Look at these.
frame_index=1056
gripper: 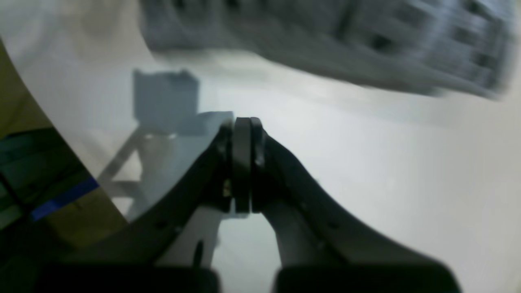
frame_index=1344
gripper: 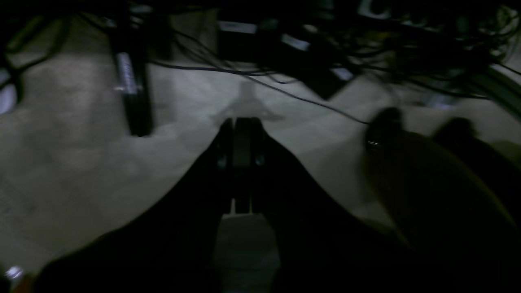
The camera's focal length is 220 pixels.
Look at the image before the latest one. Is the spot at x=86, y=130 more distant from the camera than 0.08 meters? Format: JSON {"answer": true}
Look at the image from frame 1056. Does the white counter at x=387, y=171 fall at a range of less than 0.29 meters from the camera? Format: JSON {"answer": true}
